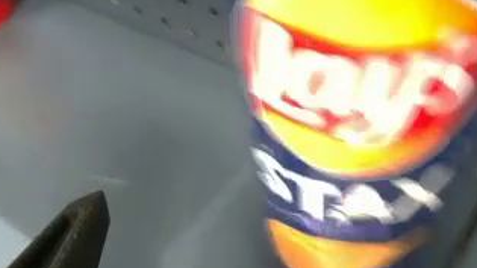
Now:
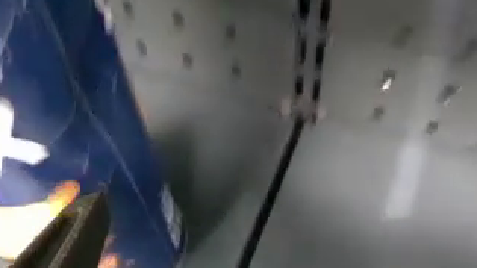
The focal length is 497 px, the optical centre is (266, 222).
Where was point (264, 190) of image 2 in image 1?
[446, 244]
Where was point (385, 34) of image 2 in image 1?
out of view
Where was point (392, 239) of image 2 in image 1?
out of view
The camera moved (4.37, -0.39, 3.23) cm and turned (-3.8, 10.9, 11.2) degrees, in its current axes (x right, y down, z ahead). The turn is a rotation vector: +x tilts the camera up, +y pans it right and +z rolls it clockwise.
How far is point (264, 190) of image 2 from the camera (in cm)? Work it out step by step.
In image 1: (446, 244)
Lens distortion: small
With the camera's turn undone = (446, 244) rotated by (3.8, -10.9, -11.2) degrees = (343, 186)
Shift in x = 343 - 264 = 79 px
Pixels from centre = 343 - 266 = 77 px
Depth = (focal length * move right - pixels from centre * move ahead) / shift = (497 * 4.37 - 77 * 3.23) / 79 = (2171.89 - 248.71) / 79 = 1923.18 / 79 = 24.3 cm
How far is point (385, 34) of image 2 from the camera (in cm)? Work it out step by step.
In image 1: out of view, so can't triangulate
Depth ≈ 18.8 cm
